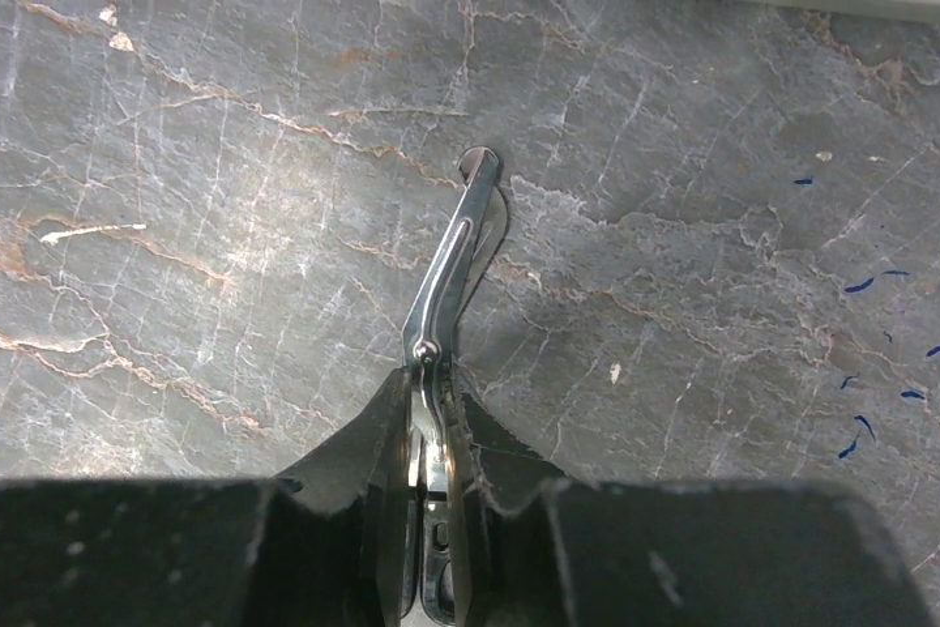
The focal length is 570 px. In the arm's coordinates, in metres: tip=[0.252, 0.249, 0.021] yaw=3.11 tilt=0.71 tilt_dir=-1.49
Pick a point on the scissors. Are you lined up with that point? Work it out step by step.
Scissors: pixel (470, 238)
Spot straight below the gripper: (426, 377)
Offset right in the image ≈ 0.011 m
Offset up in the image ≈ 0.036 m
Image right, in the arm's axes = (cos(yaw), sin(yaw)) = (cos(3.11), sin(3.11)) = (-1.000, 0.032)
Image up, in the arm's axes = (-sin(yaw), cos(yaw)) = (-0.032, -1.000)
Move = offset right × image right + offset up × image up = 0.011 × (-1.000, 0.032) + 0.036 × (-0.032, -1.000) = (-0.012, -0.036) m
New position = tip + move = (0.252, 0.249) + (-0.012, -0.036) = (0.240, 0.213) m
Distance to move = √((-0.012)² + (-0.036)²) = 0.038 m
Lined up (within 0.02 m)? 0.038 ≥ 0.02, so no
